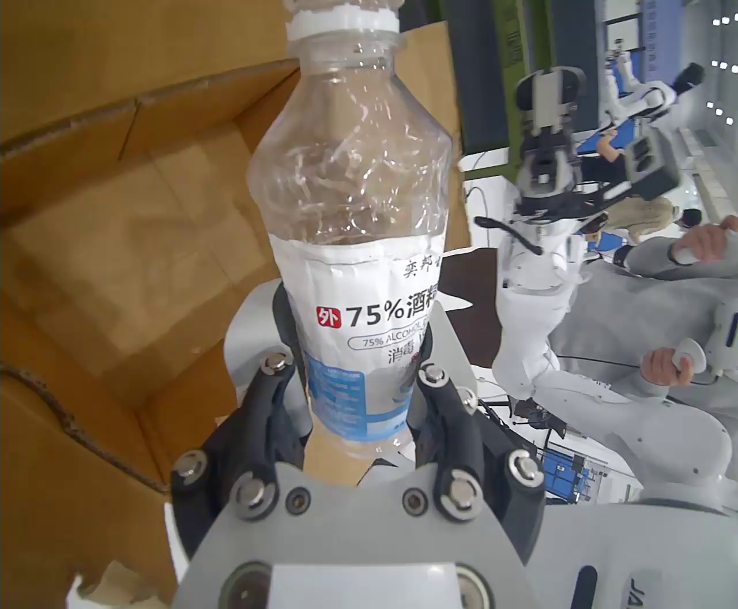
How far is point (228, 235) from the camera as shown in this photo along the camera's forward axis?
353 millimetres

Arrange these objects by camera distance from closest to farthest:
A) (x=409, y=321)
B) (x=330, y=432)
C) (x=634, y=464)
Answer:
1. (x=409, y=321)
2. (x=330, y=432)
3. (x=634, y=464)

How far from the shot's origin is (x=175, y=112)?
0.194 metres

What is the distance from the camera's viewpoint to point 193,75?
163 millimetres

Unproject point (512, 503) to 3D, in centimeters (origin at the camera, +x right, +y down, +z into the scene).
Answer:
(3.6, 4.7, 6.2)

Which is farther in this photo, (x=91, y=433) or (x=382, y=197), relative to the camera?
(x=91, y=433)

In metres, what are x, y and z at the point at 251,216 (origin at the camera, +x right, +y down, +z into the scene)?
(-0.147, -0.123, 0.370)

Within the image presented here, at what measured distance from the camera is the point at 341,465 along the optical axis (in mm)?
266

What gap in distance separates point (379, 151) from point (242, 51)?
19.1 centimetres

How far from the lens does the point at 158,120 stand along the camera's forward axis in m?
0.194

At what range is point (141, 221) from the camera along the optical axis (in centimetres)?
28.6

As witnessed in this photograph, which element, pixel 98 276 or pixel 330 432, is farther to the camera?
pixel 98 276

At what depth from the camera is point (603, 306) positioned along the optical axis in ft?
2.177

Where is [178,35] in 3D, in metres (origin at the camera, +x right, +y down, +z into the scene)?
(-0.098, -0.147, 0.134)

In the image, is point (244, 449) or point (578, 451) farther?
point (578, 451)

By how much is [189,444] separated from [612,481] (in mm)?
5471

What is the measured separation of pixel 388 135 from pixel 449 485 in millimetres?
84

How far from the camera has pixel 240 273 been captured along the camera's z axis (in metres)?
0.370

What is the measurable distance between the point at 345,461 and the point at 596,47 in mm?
1315

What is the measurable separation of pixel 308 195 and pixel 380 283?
0.100ft

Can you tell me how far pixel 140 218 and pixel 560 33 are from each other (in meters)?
1.206

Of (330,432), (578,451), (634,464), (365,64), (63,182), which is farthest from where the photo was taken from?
(578,451)

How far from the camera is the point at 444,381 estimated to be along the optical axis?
0.088 metres
